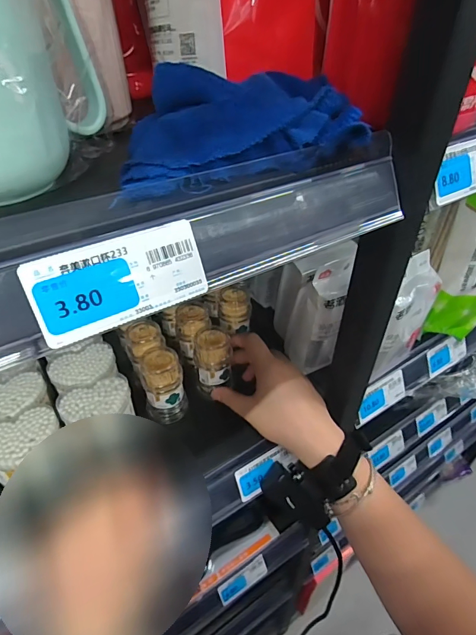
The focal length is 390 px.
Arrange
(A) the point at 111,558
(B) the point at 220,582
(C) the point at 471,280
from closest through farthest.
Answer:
(A) the point at 111,558
(C) the point at 471,280
(B) the point at 220,582

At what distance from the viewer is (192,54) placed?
256 millimetres

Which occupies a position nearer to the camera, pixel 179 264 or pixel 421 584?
pixel 179 264

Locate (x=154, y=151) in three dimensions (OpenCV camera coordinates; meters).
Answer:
(-0.044, -0.088, 0.204)

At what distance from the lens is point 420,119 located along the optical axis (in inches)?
9.14

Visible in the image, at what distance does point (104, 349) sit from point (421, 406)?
53.0 cm

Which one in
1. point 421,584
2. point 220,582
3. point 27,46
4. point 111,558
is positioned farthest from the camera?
point 220,582

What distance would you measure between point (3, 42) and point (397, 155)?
22.0 centimetres

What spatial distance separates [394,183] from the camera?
0.26 meters

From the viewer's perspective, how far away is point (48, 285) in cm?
16.6

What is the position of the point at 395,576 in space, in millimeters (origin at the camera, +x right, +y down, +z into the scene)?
(139, 229, 345)

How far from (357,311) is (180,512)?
0.23m

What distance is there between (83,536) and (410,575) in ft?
0.91

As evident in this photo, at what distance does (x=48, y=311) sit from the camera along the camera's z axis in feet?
0.55

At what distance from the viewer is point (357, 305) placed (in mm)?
341

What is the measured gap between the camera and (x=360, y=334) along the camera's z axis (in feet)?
1.16

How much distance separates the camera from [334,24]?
27.5 centimetres

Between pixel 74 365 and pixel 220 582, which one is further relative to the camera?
pixel 220 582

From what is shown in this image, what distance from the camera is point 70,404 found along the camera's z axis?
0.34 metres

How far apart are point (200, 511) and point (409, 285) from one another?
0.984ft

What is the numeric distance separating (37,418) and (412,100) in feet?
1.20

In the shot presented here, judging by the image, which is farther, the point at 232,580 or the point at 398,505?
the point at 232,580

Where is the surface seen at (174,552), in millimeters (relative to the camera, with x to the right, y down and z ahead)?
(-52, 195, 322)
